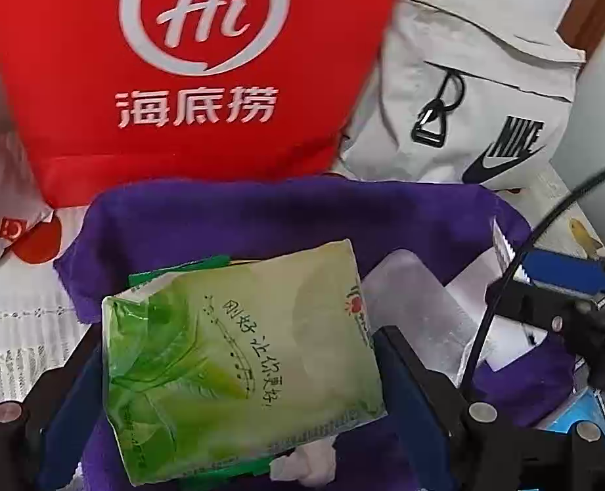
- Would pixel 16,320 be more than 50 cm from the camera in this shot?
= no
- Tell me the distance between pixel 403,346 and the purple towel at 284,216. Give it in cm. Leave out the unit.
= 19.5
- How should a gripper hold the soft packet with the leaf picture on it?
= Grip it gently by its opposite sides so the soft packet isn't crushed or torn.
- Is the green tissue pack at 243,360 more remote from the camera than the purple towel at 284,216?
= no
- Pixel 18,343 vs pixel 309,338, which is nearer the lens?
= pixel 309,338
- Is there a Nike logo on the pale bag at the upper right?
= Yes, the pale bag has a Nike logo on it.
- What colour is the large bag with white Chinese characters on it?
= Bright red.
